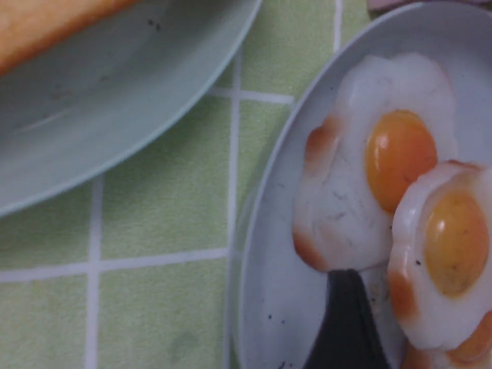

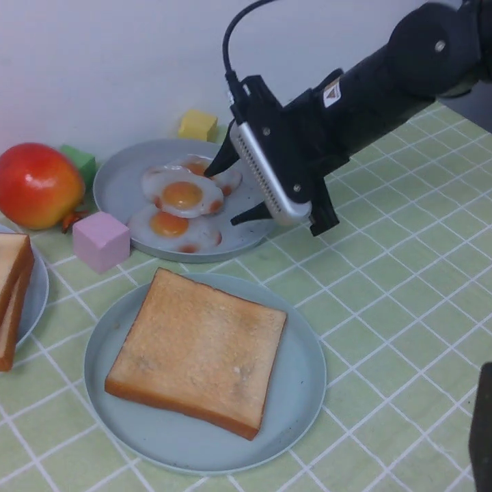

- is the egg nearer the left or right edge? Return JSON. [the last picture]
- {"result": "left"}
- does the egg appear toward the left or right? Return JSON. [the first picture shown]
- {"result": "right"}
